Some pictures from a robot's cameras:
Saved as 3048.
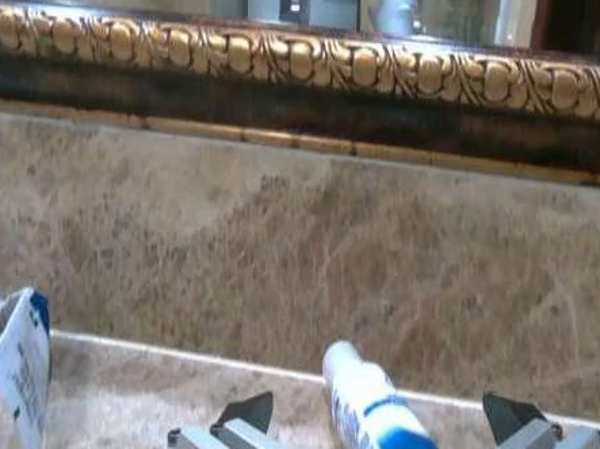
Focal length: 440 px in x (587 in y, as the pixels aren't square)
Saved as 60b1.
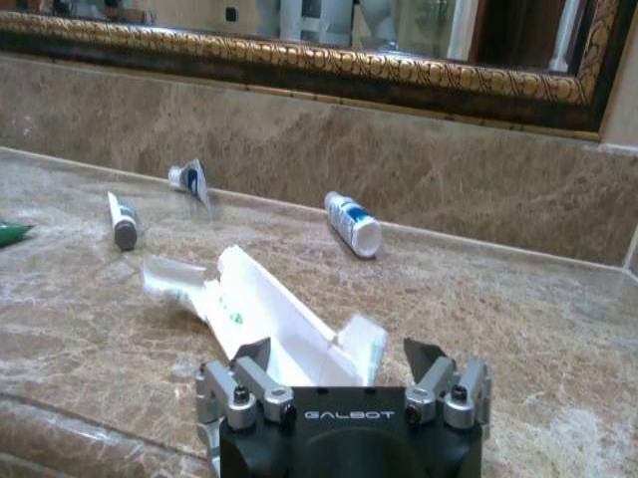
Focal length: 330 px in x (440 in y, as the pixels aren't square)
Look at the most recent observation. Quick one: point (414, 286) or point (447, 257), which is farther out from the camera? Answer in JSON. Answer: {"estimate": "point (447, 257)"}
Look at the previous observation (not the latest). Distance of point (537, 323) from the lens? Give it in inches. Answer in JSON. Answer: {"estimate_in": 10.7}
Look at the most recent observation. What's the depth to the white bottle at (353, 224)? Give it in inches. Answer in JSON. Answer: {"estimate_in": 15.0}
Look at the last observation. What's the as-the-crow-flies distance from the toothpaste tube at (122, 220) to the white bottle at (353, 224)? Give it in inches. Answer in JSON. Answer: {"estimate_in": 10.0}
